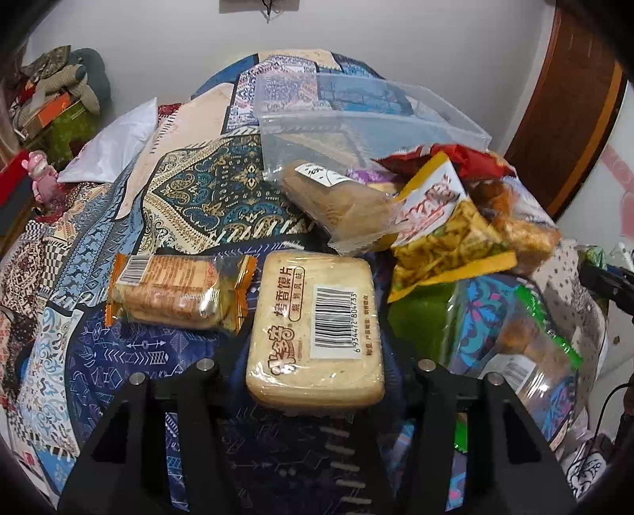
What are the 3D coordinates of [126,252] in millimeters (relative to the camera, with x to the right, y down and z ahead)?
(-173, -3, 171)

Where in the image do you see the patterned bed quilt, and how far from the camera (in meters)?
(190, 206), 0.203 meters

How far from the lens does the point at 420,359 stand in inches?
3.02

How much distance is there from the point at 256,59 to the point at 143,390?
2.217 feet

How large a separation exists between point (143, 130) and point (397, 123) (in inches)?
30.94

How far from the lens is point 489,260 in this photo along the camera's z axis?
9.2cm

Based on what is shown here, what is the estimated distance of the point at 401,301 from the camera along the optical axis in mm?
117

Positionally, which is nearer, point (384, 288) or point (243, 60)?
point (384, 288)

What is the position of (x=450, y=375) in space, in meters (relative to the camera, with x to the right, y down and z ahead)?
(0.045, 0.041, 0.067)

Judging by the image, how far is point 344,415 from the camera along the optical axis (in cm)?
9.5

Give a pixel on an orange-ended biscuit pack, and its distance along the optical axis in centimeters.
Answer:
(174, 293), 11.5 centimeters

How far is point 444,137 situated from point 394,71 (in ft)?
4.592

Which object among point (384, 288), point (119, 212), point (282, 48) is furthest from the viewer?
point (282, 48)

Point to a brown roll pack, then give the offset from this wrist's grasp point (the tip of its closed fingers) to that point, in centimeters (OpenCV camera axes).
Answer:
(337, 202), offset (1.0, -6.3, -0.4)

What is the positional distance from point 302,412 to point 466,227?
0.113 metres

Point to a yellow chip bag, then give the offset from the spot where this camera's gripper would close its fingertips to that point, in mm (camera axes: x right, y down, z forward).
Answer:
(440,222), offset (64, -52, -15)

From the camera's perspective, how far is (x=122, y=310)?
115 mm

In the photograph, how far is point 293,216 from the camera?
19.1 centimetres

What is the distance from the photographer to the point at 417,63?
1063 mm

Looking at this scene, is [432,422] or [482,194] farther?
[482,194]

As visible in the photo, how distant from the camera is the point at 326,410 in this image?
0.084 m

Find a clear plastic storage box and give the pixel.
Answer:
(357, 115)
